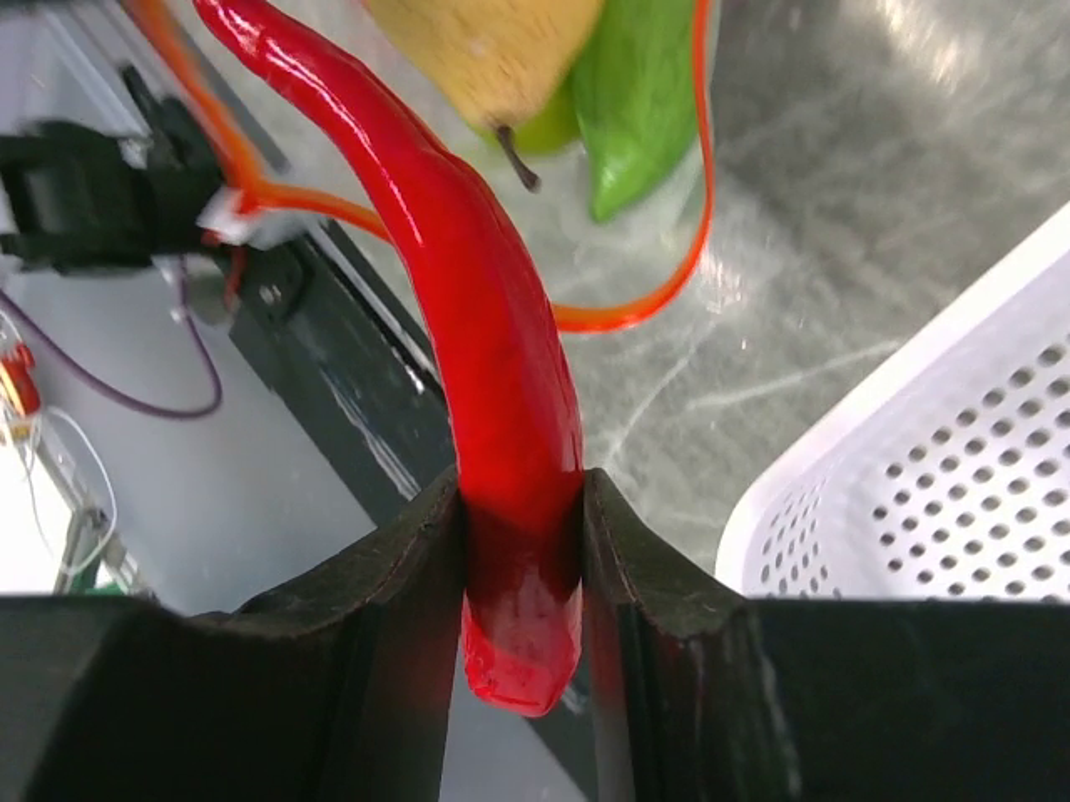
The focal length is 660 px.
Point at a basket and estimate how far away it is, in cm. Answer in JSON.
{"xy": [927, 492], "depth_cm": 27.4}
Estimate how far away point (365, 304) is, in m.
0.440
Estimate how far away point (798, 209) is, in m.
0.281
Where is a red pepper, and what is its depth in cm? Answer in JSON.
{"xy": [510, 393], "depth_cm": 11.4}
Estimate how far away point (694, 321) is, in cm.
31.8
